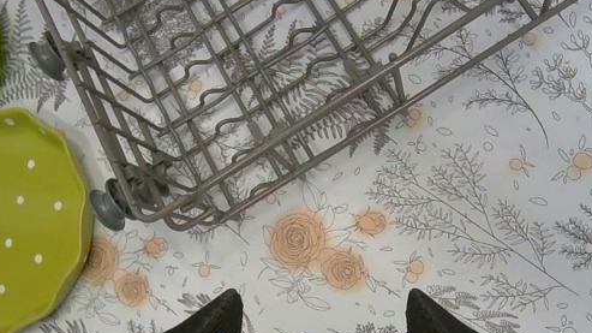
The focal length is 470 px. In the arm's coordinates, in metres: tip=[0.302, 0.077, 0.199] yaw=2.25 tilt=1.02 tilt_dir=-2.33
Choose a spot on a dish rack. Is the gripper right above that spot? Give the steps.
Dish rack: pixel (226, 65)
Where the gripper would land: (382, 301)
Error right in the image ≈ -0.121 m
Error up in the image ≈ 0.185 m
Image right, in the arm's axes = (cos(yaw), sin(yaw)) = (cos(2.25), sin(2.25)) = (-0.628, 0.778)
Image up, in the arm's axes = (-sin(yaw), cos(yaw)) = (-0.778, -0.628)
Move = error right · image right + error up · image up = -0.121 · (-0.628, 0.778) + 0.185 · (-0.778, -0.628) = (-0.068, -0.210) m
Target = tip + move = (0.302, 0.077) + (-0.068, -0.210) = (0.234, -0.133) m
Length of the move = √((-0.068)² + (-0.210)²) = 0.221 m
Lined up (within 0.02 m)? 0.221 ≥ 0.02, so no
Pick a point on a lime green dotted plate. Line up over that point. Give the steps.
Lime green dotted plate: pixel (16, 206)
Where the gripper would land: (382, 301)
Error right in the image ≈ -0.308 m
Error up in the image ≈ 0.078 m
Image right, in the arm's axes = (cos(yaw), sin(yaw)) = (cos(2.25), sin(2.25)) = (-0.628, 0.778)
Image up, in the arm's axes = (-sin(yaw), cos(yaw)) = (-0.778, -0.628)
Move = error right · image right + error up · image up = -0.308 · (-0.628, 0.778) + 0.078 · (-0.778, -0.628) = (0.133, -0.289) m
Target = tip + move = (0.302, 0.077) + (0.133, -0.289) = (0.435, -0.212) m
Length of the move = √(0.133² + (-0.289)²) = 0.318 m
Lined up to begin with (within 0.02 m)? 0.318 ≥ 0.02, so no
